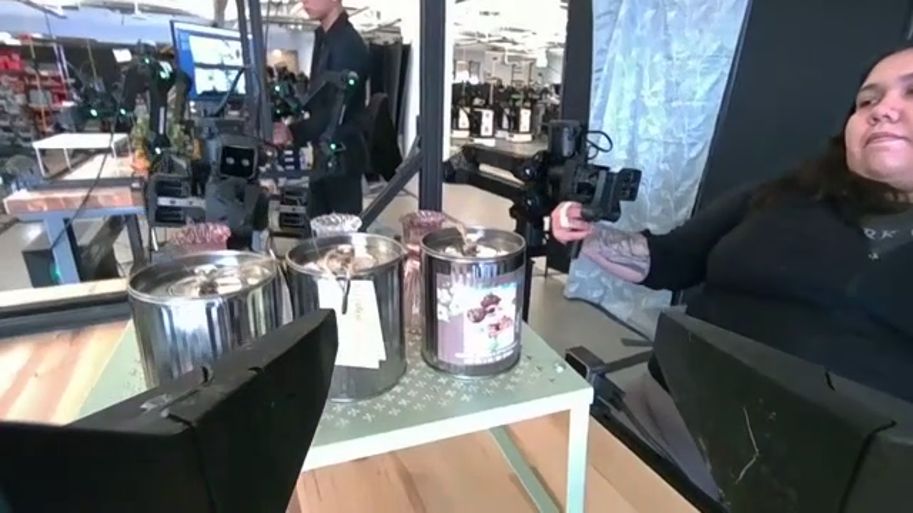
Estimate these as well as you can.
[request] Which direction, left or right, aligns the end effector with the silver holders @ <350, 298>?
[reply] Easy: left.
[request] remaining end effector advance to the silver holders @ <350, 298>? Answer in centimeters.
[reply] Around 15.2 cm to go.
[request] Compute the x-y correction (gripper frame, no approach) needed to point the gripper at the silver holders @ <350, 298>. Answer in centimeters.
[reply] Shift 7.6 cm left and 5.9 cm down.
